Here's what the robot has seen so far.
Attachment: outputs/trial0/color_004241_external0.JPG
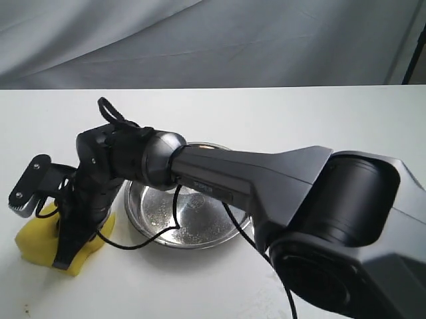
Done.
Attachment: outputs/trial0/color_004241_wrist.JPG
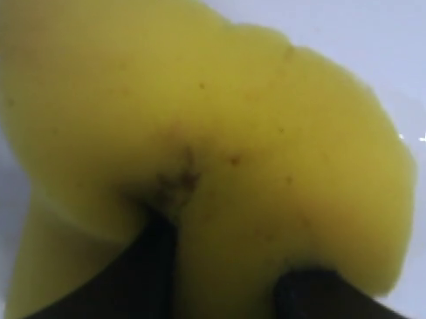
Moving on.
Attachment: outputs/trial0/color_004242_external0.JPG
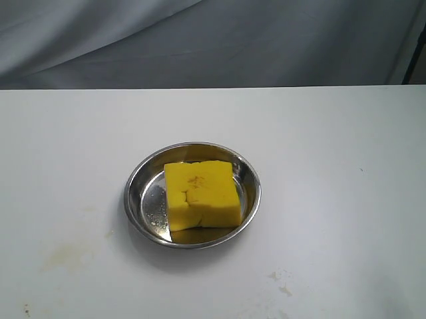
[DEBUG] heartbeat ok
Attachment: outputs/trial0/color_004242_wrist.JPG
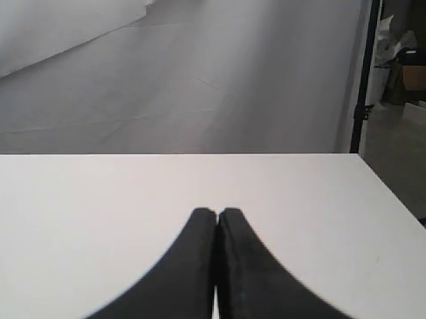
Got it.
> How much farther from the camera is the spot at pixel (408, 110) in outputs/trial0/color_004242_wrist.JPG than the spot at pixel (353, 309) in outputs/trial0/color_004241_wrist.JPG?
306.1 centimetres
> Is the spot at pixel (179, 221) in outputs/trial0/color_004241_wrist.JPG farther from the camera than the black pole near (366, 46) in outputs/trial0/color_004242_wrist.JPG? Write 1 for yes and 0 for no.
0
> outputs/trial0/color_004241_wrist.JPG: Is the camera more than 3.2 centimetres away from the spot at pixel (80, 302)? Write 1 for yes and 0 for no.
1
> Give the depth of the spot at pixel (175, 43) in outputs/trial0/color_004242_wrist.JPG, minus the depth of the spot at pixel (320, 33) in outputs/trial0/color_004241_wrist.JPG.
102.1 centimetres
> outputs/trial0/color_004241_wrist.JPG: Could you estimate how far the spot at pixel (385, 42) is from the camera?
12.8 centimetres
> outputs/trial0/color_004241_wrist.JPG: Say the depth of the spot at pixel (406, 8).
12.8 centimetres
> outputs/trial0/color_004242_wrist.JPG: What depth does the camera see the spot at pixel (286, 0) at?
110.5 centimetres
